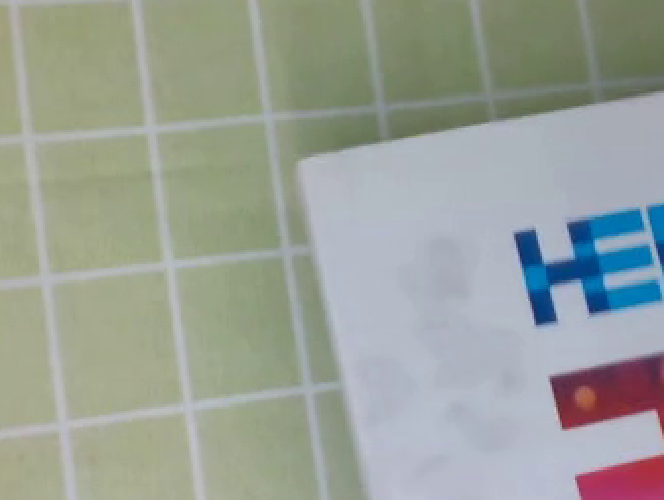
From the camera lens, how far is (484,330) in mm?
393

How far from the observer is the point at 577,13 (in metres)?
0.463

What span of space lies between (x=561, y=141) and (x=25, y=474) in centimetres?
20.9

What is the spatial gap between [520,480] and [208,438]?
0.351 ft

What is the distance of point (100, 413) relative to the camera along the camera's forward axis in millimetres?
412

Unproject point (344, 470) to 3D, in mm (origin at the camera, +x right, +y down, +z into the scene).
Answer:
(4, 76, 418)

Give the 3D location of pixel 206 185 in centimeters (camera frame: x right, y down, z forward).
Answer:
(-4.4, -2.2, 43.3)

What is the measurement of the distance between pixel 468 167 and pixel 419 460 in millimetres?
98

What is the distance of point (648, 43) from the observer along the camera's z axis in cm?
46.4

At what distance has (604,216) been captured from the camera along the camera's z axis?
0.407 m

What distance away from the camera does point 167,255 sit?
1.398ft

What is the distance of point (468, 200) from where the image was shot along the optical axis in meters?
0.403

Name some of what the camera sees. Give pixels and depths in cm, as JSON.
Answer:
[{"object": "cover", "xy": [636, 368], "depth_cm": 39.5}]

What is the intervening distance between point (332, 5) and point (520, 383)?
159 millimetres

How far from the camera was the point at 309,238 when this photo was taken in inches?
15.77
